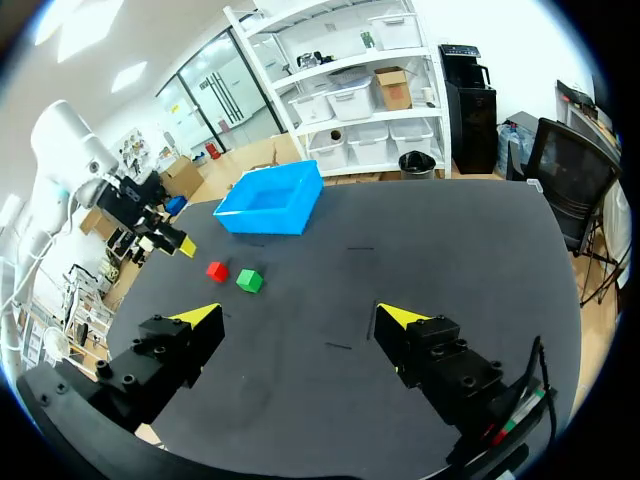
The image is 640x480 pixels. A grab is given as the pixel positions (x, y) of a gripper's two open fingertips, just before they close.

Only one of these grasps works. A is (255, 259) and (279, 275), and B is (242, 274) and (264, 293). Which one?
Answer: B

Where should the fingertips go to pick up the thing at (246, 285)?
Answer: [[246, 301], [256, 267]]

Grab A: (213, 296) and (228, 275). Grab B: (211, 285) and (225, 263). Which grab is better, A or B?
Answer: B

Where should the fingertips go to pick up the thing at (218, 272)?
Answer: [[211, 283], [228, 263]]

